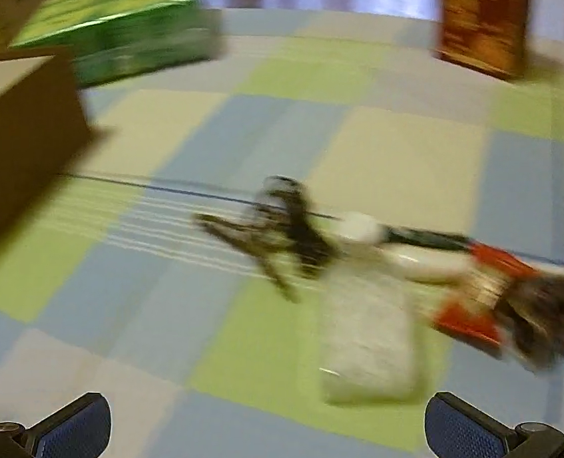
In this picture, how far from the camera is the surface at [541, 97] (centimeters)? The estimated depth of the surface at [541, 97] from the camera is 49.3 cm.
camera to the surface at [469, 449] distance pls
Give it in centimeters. In camera coordinates, the surface at [469, 449] has a depth of 9.7 cm.
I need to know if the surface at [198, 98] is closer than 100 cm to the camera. Yep.
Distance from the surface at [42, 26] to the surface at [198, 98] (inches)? The distance separating the surface at [198, 98] and the surface at [42, 26] is roughly 11.0 in.
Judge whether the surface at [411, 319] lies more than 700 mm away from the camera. Nope.
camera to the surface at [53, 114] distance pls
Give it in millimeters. Seen from the camera, the surface at [53, 114] lies at a depth of 463 mm.
